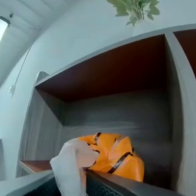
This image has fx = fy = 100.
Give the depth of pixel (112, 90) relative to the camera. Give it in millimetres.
258 millimetres

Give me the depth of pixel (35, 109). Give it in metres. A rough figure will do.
0.24 metres

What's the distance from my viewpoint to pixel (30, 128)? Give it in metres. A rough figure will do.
0.22 metres

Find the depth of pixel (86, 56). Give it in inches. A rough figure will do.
7 inches

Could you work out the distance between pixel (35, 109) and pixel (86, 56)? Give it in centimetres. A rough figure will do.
19 centimetres

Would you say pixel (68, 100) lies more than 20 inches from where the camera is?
no

